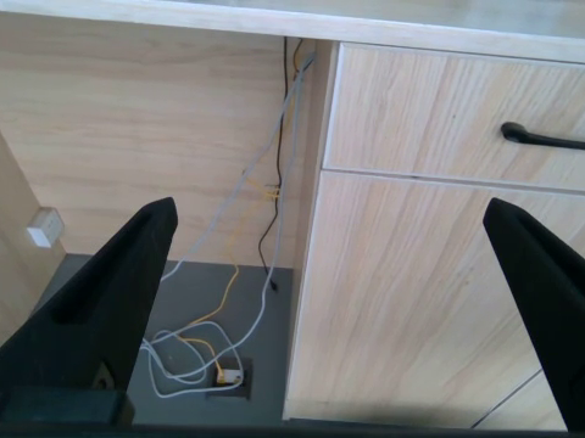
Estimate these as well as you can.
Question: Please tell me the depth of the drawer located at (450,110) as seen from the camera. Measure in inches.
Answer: ~13.9 in

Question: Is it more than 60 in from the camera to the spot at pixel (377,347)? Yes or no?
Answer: No

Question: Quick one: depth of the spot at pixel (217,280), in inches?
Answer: ~44.9 in

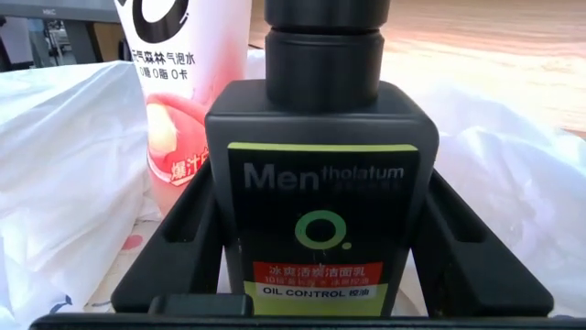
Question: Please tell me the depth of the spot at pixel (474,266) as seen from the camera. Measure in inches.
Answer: ~2.9 in

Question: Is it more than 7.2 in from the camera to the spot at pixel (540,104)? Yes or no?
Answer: Yes

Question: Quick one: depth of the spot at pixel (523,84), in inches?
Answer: ~15.0 in

